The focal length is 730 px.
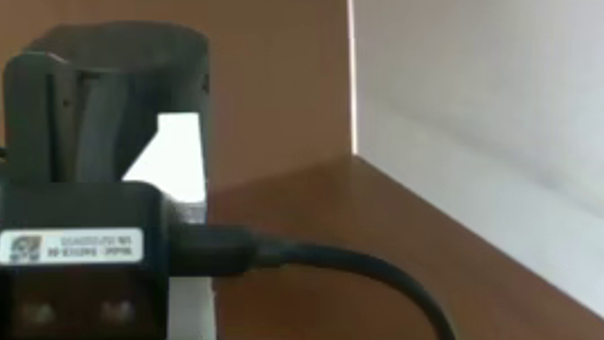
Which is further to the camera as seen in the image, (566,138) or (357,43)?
(357,43)

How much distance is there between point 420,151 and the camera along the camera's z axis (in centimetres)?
106.3

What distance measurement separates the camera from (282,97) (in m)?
1.12

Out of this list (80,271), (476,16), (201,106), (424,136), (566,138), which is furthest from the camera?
(424,136)

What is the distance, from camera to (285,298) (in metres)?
0.89

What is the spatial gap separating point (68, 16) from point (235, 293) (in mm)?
408

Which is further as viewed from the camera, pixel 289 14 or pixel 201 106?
pixel 289 14

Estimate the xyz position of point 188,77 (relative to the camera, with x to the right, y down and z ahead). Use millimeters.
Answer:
(-39, -31, 245)

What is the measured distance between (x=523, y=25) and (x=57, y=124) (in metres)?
0.68

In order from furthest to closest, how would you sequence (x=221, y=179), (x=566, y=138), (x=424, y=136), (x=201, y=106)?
(x=221, y=179), (x=424, y=136), (x=566, y=138), (x=201, y=106)

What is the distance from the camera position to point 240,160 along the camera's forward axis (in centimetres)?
112.8

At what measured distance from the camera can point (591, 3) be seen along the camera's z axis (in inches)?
29.55

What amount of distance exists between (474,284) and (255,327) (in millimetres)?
264

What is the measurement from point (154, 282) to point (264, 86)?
0.95 metres

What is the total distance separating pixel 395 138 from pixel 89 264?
0.98 meters

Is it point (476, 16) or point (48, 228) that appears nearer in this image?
point (48, 228)

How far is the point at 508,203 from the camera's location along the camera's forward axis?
93.1 centimetres

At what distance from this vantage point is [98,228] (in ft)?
0.51

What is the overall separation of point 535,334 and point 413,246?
0.659ft

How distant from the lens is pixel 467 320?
84.9 cm

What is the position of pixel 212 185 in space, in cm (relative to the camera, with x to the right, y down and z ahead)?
(-14.0, 2.4, 112.6)

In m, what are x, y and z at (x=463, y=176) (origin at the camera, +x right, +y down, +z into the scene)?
(0.201, 0.008, 0.997)

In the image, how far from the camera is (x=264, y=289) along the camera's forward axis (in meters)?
0.91
